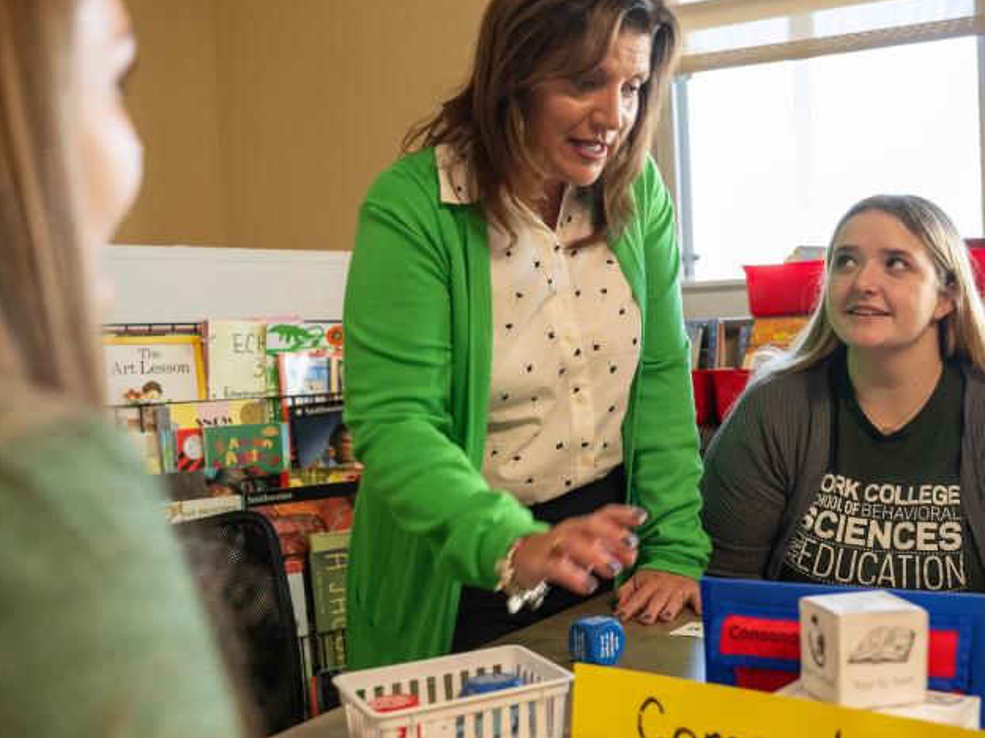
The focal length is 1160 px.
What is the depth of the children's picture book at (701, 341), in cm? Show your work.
Endpoints: (701, 319), (705, 368)
Physical span ≈ 13.1 cm
Apparent span = √((705 - 701)² + (368 - 319)²) = 49 px
Depth = focal length · physical span / apparent span = 1160 · 13.1 / 49 = 310.1 cm
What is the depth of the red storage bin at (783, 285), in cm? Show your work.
Endpoints: (745, 284), (821, 284)
Physical span ≈ 18.9 cm
Apparent span = 821 - 745 = 76 px
Depth = focal length · physical span / apparent span = 1160 · 18.9 / 76 = 288.5 cm
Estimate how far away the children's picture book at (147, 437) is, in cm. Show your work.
Endpoints: (158, 403), (158, 474)
Physical span ≈ 11.4 cm
Apparent span = 474 - 403 = 71 px
Depth = focal length · physical span / apparent span = 1160 · 11.4 / 71 = 186.3 cm
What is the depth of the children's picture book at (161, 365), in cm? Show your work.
Endpoints: (104, 369), (204, 369)
Physical span ≈ 16.3 cm
Apparent span = 204 - 104 = 100 px
Depth = focal length · physical span / apparent span = 1160 · 16.3 / 100 = 189.1 cm
